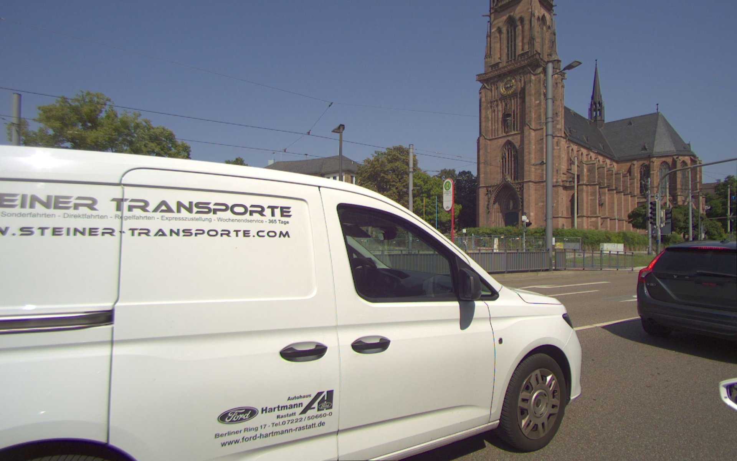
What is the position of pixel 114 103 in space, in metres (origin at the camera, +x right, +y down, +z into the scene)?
(-1.07, -0.52, 1.57)

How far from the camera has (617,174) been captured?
7975cm

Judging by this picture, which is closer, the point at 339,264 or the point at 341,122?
the point at 341,122

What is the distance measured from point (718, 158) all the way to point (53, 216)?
85.5 ft

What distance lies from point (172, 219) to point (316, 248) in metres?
0.65

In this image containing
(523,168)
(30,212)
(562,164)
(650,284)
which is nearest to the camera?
(30,212)

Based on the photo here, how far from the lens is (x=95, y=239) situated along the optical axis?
148 cm

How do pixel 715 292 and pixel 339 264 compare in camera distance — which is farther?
pixel 715 292

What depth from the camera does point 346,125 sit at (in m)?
2.02

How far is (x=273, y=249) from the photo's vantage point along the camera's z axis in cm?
175

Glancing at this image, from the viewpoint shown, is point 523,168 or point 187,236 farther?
point 523,168

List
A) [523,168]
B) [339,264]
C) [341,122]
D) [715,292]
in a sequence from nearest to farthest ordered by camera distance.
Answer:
[341,122] → [339,264] → [715,292] → [523,168]

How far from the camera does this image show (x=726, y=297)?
4622mm

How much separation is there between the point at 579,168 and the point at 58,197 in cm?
7997

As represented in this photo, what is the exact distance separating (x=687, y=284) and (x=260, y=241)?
586 centimetres

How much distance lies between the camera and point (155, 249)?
59.7 inches

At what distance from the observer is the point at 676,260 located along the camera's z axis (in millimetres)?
5115

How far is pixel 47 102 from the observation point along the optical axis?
1.43m

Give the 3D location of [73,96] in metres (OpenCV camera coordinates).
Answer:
(-1.18, -0.52, 1.50)

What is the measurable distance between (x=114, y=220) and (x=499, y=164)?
77002 millimetres

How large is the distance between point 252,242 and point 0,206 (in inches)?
35.3

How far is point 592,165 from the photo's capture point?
69.7m

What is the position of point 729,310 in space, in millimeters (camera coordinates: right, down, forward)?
(4405, 912, 4645)
